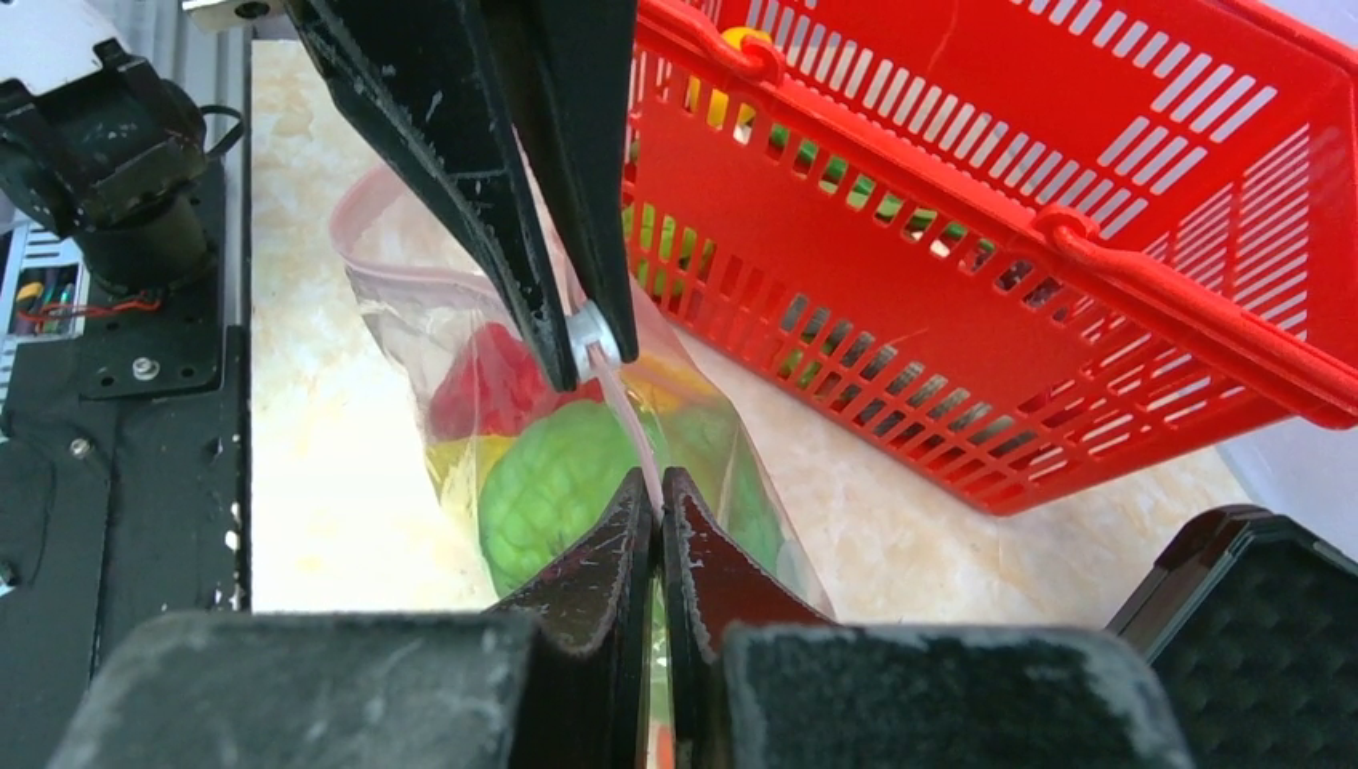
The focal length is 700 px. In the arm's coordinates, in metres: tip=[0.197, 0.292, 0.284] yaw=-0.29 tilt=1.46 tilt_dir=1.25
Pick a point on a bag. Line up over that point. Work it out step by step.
Bag: at (530, 447)
Going straight down, the gripper lands at: (553, 701)
Error right in the image ≈ -0.028 m
Error up in the image ≈ 0.023 m
Image right, in the arm's axes = (cos(yaw), sin(yaw)) = (cos(-0.29), sin(-0.29)) = (0.958, -0.286)
Image up, in the arm's axes = (-sin(yaw), cos(yaw)) = (0.286, 0.958)
Move = error right × image right + error up × image up = -0.028 × (0.958, -0.286) + 0.023 × (0.286, 0.958) = (-0.020, 0.030) m
Target = tip + move = (0.197, 0.292) + (-0.020, 0.030) = (0.177, 0.322) m
Length of the move = √((-0.020)² + 0.030²) = 0.036 m
Lined up before moving (within 0.02 m)? 0.036 ≥ 0.02, so no
